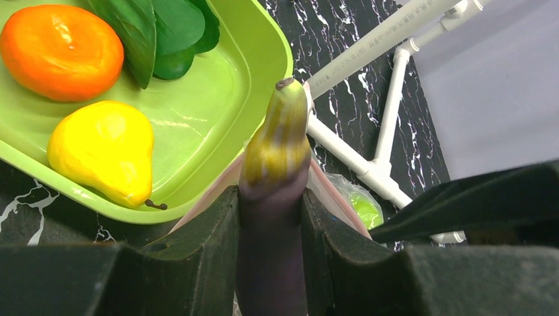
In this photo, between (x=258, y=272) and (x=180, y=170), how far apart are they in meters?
0.190

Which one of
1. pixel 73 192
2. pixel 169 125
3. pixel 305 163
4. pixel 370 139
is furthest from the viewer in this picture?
pixel 370 139

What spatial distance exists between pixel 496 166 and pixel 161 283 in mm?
759

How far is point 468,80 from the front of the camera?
67.5 cm

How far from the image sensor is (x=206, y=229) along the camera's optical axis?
0.293 ft

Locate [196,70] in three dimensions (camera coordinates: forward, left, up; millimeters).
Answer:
(343, 100, 105)

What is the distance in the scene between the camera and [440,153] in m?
0.663

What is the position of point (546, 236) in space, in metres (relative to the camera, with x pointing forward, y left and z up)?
(0.115, -0.107, -0.031)

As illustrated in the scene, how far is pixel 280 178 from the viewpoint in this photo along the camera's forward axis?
11.7 centimetres

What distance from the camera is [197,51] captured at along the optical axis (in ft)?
1.097

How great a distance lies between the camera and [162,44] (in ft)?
0.859

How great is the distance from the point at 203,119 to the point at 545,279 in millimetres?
326

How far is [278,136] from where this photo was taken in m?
0.110

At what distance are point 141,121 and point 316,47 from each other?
1.203 ft

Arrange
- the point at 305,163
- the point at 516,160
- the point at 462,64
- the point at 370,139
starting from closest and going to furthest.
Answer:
the point at 305,163 < the point at 370,139 < the point at 516,160 < the point at 462,64

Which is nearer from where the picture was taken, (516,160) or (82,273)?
(82,273)

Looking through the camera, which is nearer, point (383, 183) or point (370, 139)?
point (383, 183)

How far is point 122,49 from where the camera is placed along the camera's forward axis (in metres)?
0.254

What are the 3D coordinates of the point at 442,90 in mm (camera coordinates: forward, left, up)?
(722, -411, 169)

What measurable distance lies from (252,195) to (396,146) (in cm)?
50.2

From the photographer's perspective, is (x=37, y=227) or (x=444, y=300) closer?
(x=444, y=300)

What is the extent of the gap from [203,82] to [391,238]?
0.898 ft

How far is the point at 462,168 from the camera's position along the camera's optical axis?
680 mm
